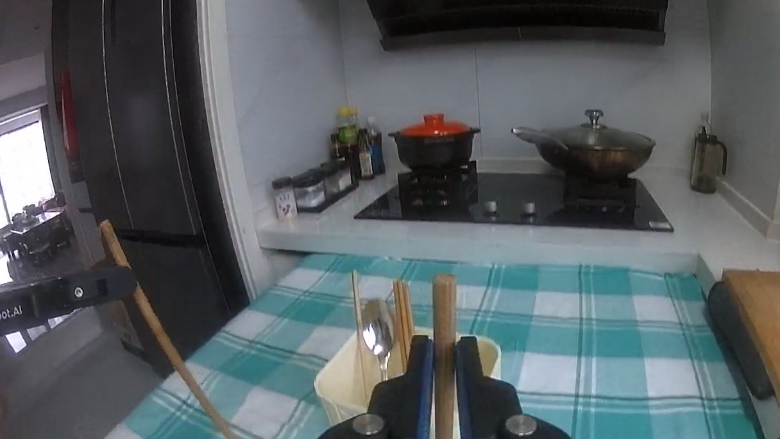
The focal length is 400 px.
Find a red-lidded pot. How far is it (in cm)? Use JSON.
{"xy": [435, 144], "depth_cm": 98.0}
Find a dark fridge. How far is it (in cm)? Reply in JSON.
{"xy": [136, 109], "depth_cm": 86.4}
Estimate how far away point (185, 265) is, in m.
1.017
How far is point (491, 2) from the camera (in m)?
0.962
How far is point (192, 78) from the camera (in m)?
0.745
